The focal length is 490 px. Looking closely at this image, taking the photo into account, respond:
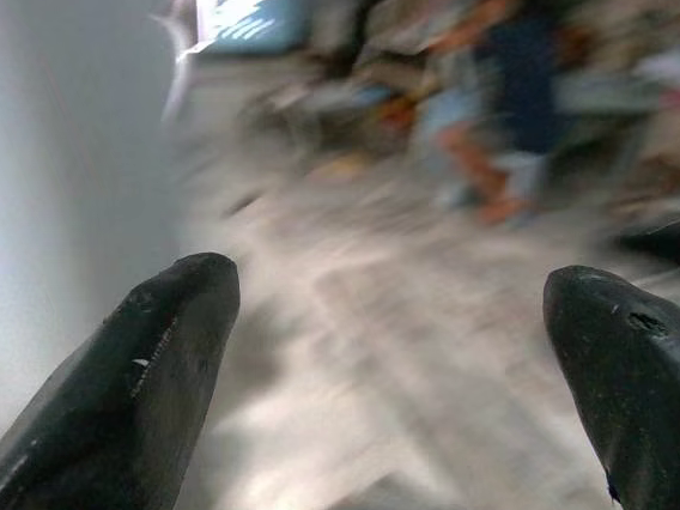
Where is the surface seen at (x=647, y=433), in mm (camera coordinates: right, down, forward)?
(42, 25, 65)

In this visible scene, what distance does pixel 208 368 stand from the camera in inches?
3.46

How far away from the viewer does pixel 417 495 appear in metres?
0.892

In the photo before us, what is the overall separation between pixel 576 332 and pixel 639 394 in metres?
0.020

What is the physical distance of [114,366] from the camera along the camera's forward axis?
62 millimetres

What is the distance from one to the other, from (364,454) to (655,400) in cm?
95.6

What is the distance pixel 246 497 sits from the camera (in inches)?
34.00

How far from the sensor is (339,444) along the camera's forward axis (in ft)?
3.137

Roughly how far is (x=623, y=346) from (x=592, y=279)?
0.020 m

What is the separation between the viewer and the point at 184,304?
0.075m

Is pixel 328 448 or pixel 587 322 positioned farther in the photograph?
pixel 328 448

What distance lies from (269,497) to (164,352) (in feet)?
2.984

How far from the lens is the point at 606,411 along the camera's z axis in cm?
7.4

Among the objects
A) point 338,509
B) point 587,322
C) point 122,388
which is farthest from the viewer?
point 338,509

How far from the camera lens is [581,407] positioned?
0.275 ft

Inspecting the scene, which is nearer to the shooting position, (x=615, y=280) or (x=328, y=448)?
(x=615, y=280)

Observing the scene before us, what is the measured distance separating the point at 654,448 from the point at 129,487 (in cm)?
6.9

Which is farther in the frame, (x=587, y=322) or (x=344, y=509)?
(x=344, y=509)

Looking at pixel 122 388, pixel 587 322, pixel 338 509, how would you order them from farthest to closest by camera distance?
1. pixel 338 509
2. pixel 587 322
3. pixel 122 388

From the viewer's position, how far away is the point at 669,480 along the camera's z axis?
2.39 inches

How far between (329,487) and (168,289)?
91.7cm

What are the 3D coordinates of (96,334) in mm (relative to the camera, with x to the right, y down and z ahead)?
(-33, 11, 67)

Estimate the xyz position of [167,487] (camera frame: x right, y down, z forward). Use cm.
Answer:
(-2.5, 3.4, 7.2)
